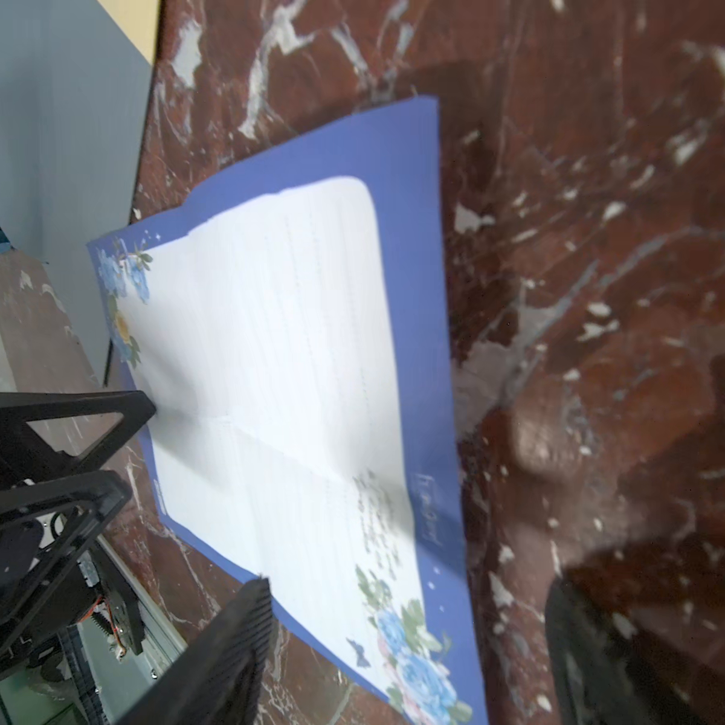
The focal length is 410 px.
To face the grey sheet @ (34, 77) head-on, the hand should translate 8.2 inches to the left and 4.8 inches up.
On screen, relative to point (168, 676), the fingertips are higher.
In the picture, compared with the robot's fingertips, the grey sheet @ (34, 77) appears higher.
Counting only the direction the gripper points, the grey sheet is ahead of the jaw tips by 8.0 inches.
